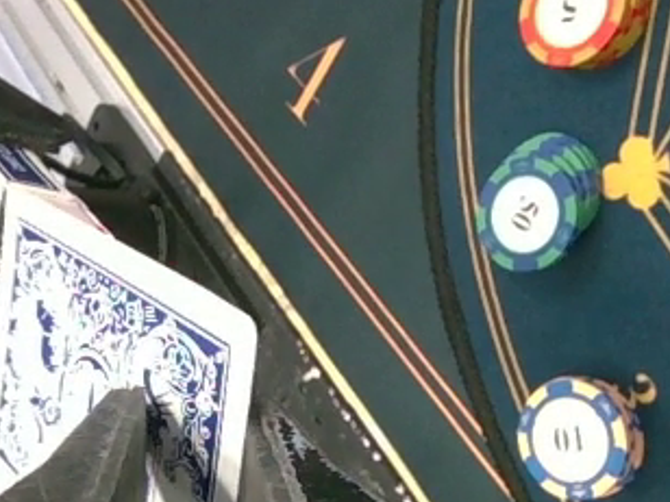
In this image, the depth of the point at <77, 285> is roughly 16.9 cm.
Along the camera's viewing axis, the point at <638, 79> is 33.3 cm out.
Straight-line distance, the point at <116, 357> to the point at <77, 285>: 1.9 cm.
